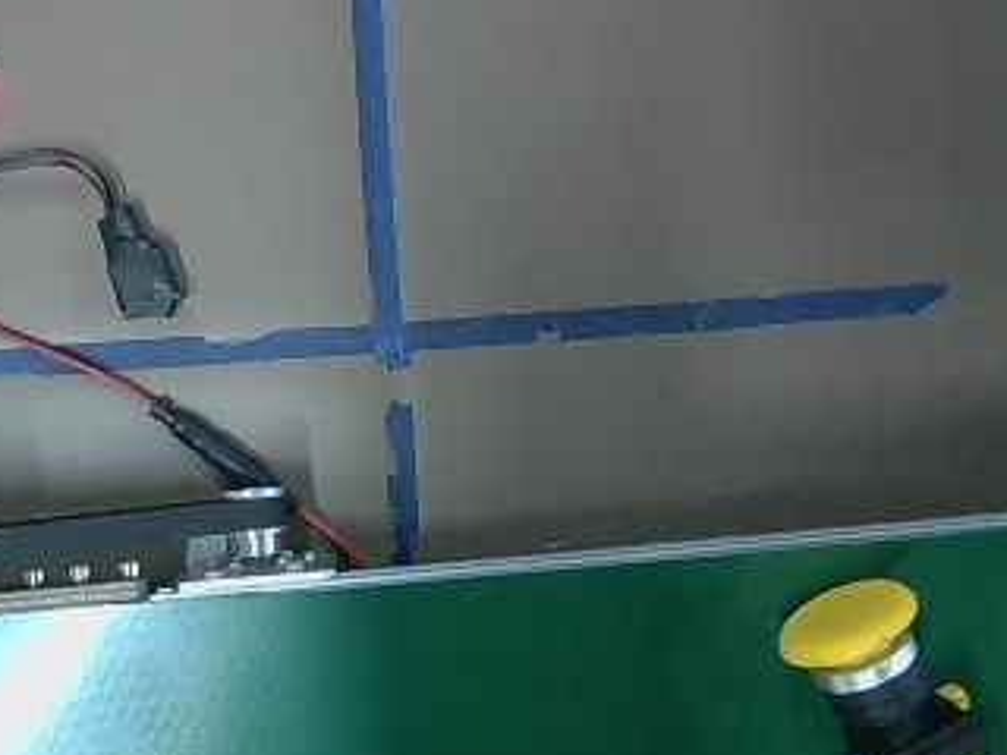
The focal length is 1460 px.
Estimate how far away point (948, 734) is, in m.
0.416
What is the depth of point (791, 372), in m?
0.490
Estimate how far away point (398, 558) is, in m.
0.498
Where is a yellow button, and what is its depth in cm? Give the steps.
Position in the image: (857, 624)
Opposite edges: (784, 660), (913, 595)
Size in pixels = sqrt((913 - 784)^2 + (660 - 595)^2) = 144 px
Real size ≈ 4.0 cm
Distance from the camera = focal length * real size / size in pixels = 1460 * 4.0 / 144 = 40.6 cm
